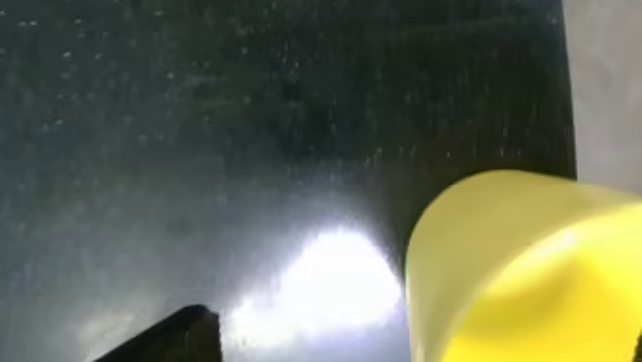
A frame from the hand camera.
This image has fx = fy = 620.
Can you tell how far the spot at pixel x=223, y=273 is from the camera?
Approximately 17.9 centimetres.

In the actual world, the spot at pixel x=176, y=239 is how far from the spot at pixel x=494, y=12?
Approximately 11.1 centimetres.

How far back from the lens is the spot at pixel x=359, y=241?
Approximately 18.2 centimetres.

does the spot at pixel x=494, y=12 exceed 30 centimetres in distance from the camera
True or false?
False.

